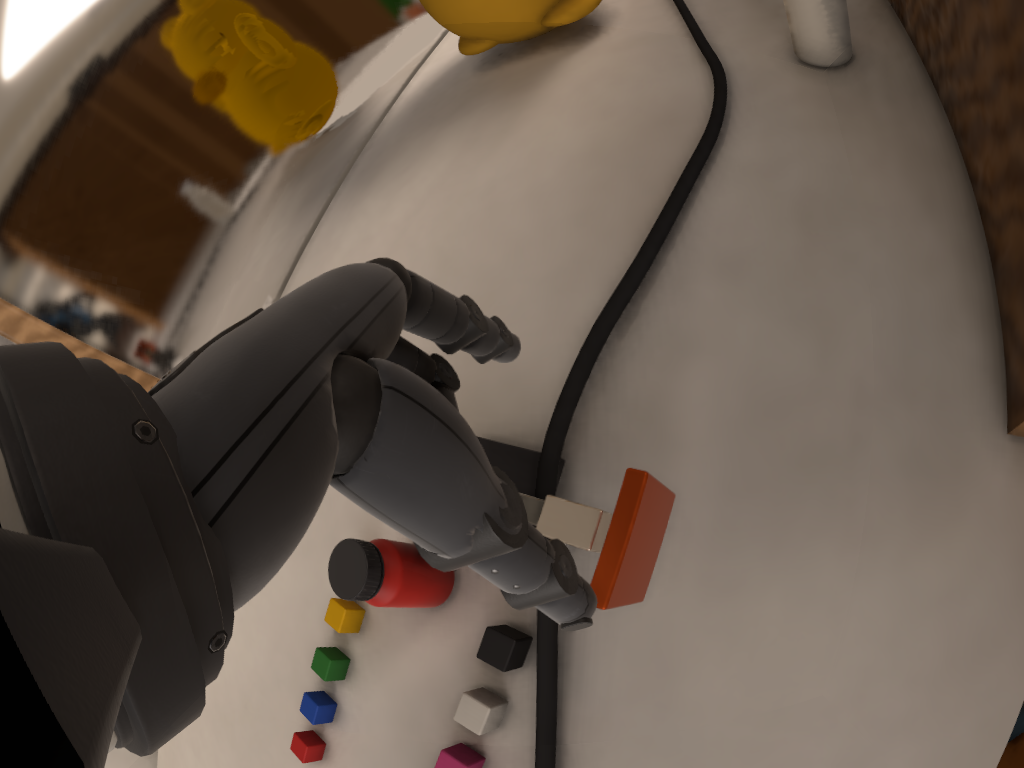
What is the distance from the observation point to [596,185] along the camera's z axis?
18.17 inches

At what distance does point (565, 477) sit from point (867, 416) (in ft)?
0.767

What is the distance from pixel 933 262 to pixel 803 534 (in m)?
0.241

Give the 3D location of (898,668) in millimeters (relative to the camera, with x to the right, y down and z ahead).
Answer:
(242, 178, 176)

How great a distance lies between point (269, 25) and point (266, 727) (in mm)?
1193

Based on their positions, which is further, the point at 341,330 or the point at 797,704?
the point at 797,704

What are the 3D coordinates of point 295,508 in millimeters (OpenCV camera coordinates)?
(-34, 19, 65)

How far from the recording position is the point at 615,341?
380 mm

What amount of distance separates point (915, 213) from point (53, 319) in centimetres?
107.0

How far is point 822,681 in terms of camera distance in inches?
7.93

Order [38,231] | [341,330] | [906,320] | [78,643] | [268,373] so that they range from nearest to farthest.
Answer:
[78,643]
[268,373]
[341,330]
[906,320]
[38,231]

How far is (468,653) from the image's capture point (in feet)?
1.108

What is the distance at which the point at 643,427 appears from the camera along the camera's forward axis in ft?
1.111

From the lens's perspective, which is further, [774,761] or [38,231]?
[38,231]

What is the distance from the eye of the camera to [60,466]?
31 mm

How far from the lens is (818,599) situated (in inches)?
8.90

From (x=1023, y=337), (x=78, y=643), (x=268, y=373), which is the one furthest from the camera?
(x=1023, y=337)

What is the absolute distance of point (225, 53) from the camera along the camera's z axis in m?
0.585

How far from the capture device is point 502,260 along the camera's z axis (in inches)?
19.32

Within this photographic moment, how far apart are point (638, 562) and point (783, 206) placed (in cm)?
32.5

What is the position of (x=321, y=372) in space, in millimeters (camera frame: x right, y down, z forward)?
(-34, -2, 78)

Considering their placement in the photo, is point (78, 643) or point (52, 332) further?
point (52, 332)

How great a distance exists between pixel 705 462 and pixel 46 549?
1.097ft
